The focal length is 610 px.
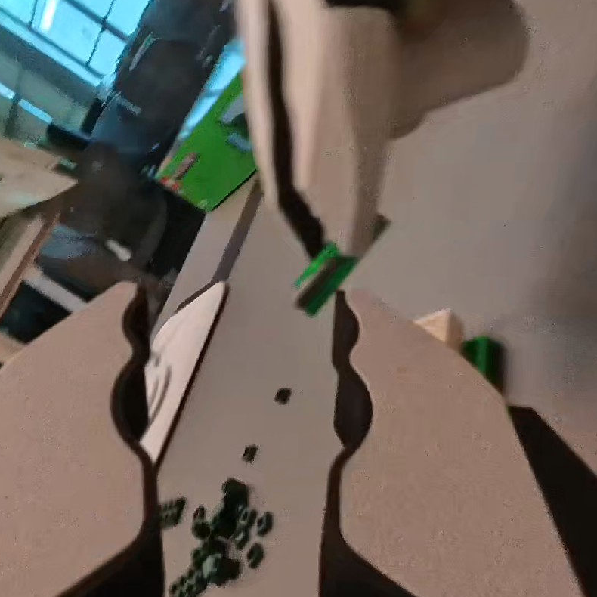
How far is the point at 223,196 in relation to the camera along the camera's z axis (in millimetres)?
690

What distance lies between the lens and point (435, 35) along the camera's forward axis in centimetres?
15.2

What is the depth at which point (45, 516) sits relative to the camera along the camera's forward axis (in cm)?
7.0

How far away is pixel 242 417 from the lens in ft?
1.13

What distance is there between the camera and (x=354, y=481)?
0.261 ft

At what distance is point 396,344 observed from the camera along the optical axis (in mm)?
109

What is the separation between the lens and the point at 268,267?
1.461 feet

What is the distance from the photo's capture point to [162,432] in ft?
1.44
